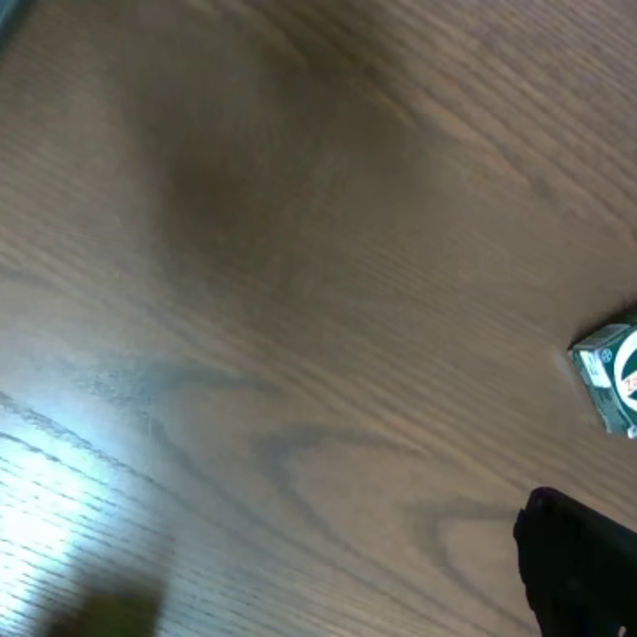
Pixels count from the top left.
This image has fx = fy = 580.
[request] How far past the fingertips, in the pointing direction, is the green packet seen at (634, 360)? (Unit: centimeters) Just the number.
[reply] 23.4
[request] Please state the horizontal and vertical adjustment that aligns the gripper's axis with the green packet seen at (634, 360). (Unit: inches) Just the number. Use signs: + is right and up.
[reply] 9.6, -4.1
